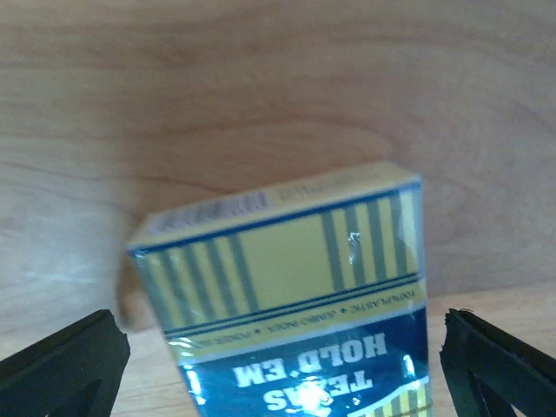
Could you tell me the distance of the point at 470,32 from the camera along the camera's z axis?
0.08 m

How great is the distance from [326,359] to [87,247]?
0.233 ft

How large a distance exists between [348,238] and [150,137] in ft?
0.18

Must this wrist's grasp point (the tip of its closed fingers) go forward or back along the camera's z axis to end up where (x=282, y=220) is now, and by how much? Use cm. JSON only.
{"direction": "back", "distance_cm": 2.2}

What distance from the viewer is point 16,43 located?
75mm

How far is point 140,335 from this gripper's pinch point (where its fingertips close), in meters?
0.05

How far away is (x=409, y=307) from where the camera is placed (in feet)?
0.27

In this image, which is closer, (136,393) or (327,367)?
(327,367)

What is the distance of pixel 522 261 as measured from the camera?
0.11 m

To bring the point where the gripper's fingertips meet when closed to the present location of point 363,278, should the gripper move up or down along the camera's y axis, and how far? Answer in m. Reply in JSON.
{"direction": "up", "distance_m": 0.017}

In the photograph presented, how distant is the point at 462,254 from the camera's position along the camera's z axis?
106mm

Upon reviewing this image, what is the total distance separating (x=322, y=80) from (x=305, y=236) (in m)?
0.04

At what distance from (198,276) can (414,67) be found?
0.240 ft

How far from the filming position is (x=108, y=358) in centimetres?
8.3

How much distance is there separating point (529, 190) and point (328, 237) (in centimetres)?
7.0

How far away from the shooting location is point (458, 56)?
3.35 inches

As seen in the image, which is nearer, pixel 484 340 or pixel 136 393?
pixel 484 340

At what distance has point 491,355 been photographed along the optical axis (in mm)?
74

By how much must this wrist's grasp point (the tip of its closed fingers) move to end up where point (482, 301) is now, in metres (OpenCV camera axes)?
(0.068, -0.003, 0.018)

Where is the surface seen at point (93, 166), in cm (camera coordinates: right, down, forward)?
(-4.7, -1.1, 8.6)

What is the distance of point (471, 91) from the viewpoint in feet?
0.29

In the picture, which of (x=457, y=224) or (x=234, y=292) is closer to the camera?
(x=234, y=292)

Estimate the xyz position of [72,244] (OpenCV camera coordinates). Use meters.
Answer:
(-0.057, 0.010, 0.093)

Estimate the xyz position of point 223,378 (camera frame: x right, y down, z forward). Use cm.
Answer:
(-1.4, 4.3, 8.5)

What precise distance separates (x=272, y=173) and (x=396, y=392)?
0.07 m
